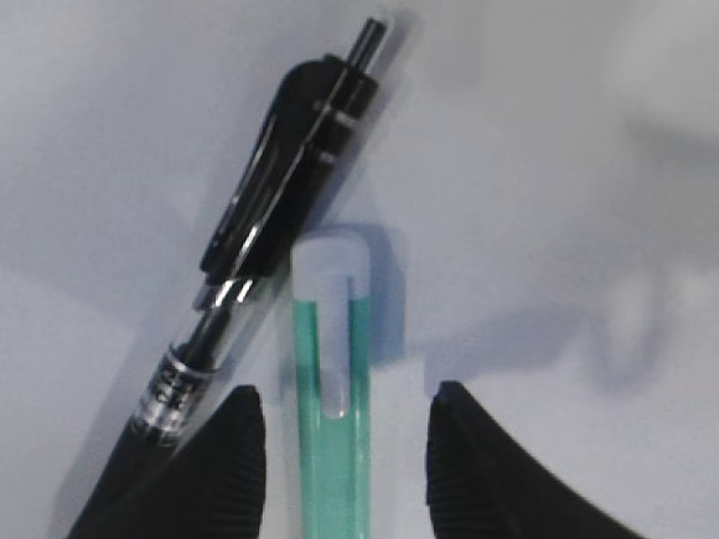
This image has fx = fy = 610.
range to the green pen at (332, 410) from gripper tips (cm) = 0.4
